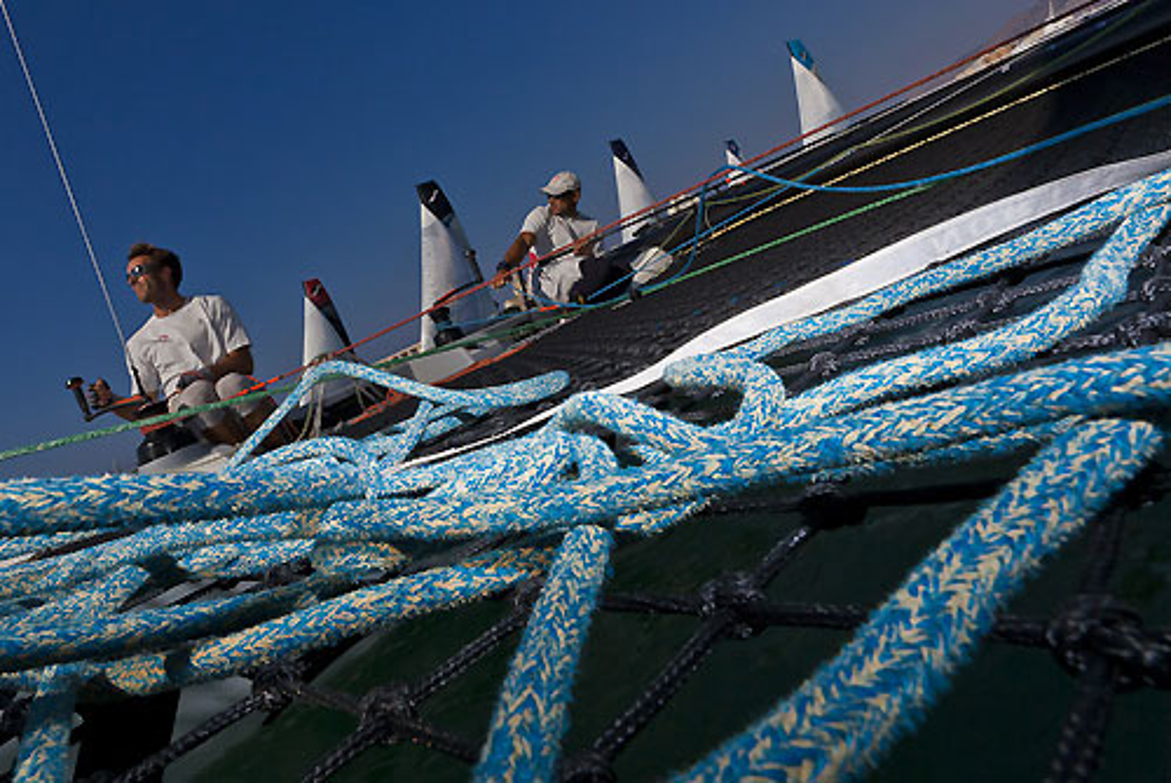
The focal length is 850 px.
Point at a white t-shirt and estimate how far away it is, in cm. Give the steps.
Location: (186, 341)
Edge pixels: (132, 376), (235, 312)
Apparent size = √((235 - 132)² + (376 - 312)²) = 121 px
Actual size ≈ 58.0 cm
Distance from the camera = focal length × actual size / apparent size = 850 × 58.0 / 121 = 407.4 cm
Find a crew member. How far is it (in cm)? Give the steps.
Location: (188, 352)
Edge pixels: (132, 247), (237, 441)
Apparent size = √((237 - 132)² + (441 - 247)²) = 221 px
Actual size ≈ 106.1 cm
Distance from the camera = focal length × actual size / apparent size = 850 × 106.1 / 221 = 408.1 cm
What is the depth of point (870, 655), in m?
1.080
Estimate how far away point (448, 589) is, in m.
1.433
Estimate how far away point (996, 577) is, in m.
1.106
